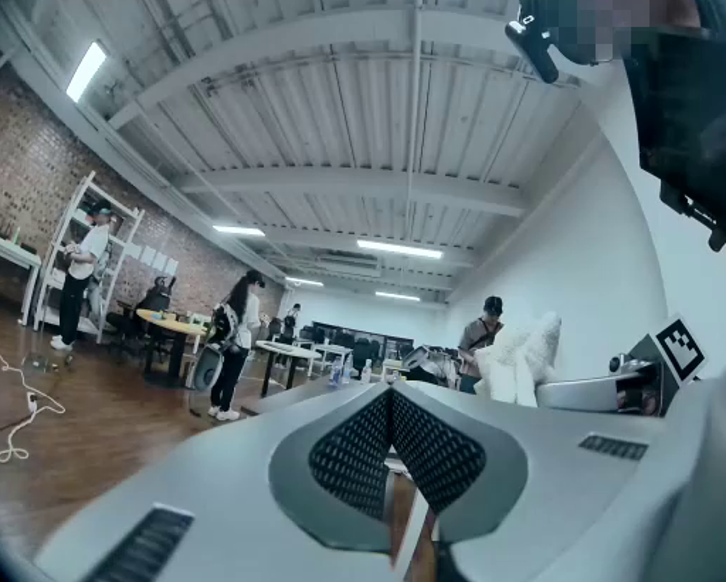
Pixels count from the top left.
Between the surface at (x=229, y=322) and the surface at (x=460, y=304), what's closest to the camera?
Answer:
The surface at (x=229, y=322).
What's the distance to the surface at (x=257, y=278) from the camera position (m)?
Answer:
~2.11 metres.
Estimate how far from the lens the surface at (x=470, y=156) is. In m, please.
Answer:
~1.78 metres.
What's the camera's distance to the surface at (x=322, y=347) (m)?
Answer:
~4.83 metres.
Find the depth of the surface at (x=448, y=104). In m, please.
Answer:
~1.33 metres.
What's the z-distance of the surface at (x=559, y=307) from the camera (m)?
Answer:
~1.45 metres.
How distant is the surface at (x=448, y=104) from the surface at (x=559, y=307) (m)?
Answer:
~2.04 metres.
